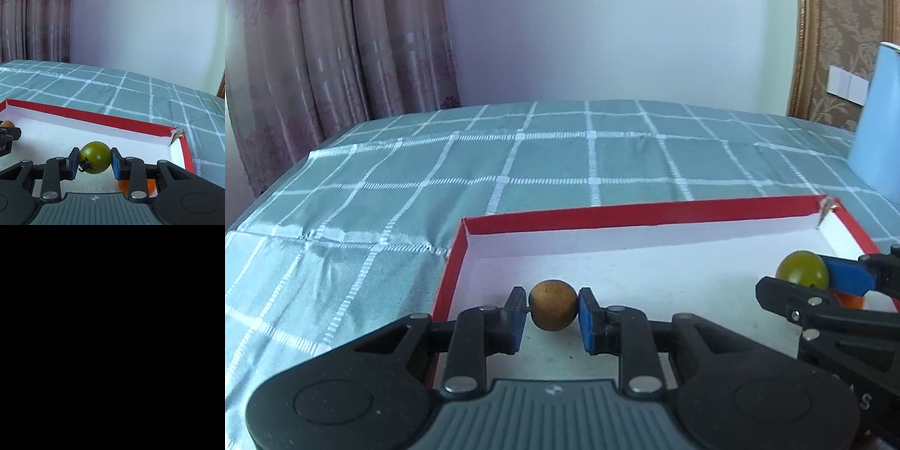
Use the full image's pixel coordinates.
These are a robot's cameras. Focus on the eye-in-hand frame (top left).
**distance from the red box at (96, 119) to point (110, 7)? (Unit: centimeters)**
105 centimeters

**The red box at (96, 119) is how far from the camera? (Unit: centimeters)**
24 centimeters

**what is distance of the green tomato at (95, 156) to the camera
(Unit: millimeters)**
121 millimeters

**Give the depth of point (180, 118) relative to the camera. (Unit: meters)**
0.33 meters

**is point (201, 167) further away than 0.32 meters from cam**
no

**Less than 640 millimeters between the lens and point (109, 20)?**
no

